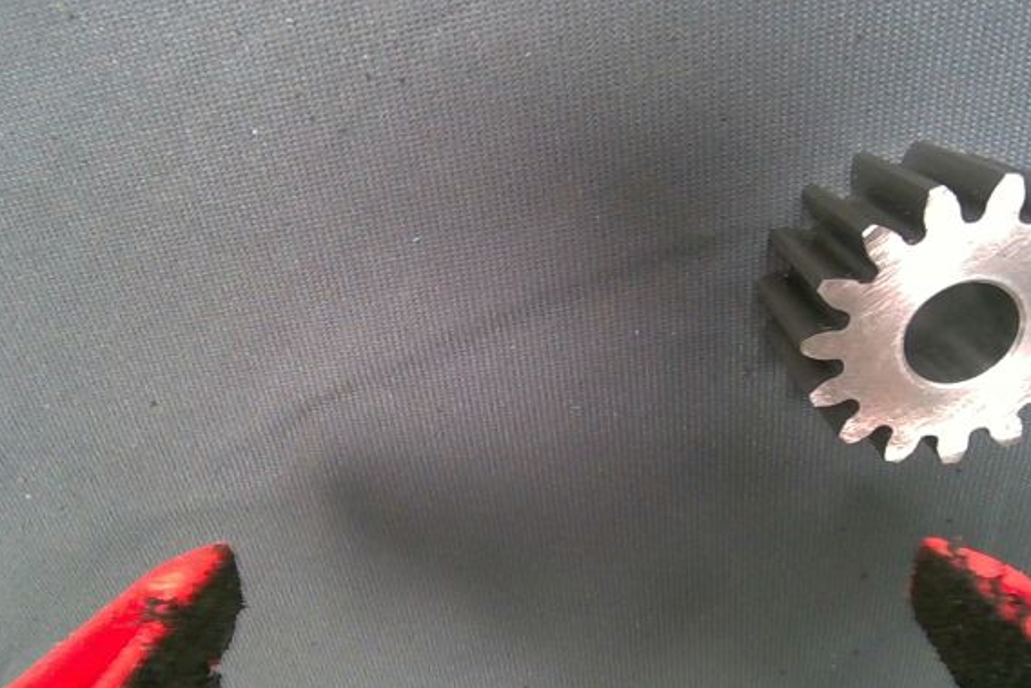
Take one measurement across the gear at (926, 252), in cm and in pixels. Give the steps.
Real size: about 4.2 cm
Opposite edges: (926, 144), (926, 438)
Size in the image = 438 - 144 = 294 px
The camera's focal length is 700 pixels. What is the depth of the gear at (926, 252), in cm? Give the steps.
Distance from the camera = focal length * real size / size in the image = 700 * 4.2 / 294 = 10.0 cm
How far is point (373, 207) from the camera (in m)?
0.110
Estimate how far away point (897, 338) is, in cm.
9.1
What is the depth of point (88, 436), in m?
0.133
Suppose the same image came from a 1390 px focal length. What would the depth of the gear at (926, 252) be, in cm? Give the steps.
Distance from the camera = focal length * real size / size in the image = 1390 * 4.2 / 294 = 19.9 cm
